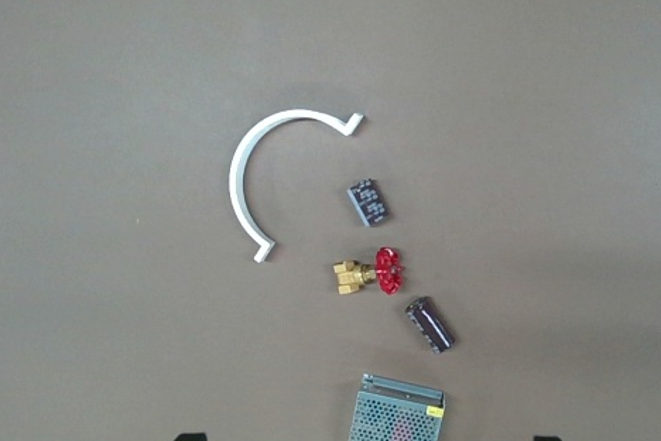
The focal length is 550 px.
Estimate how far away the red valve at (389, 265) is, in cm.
59.9
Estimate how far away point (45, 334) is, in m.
0.66
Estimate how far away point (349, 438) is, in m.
0.64
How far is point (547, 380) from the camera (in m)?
0.64
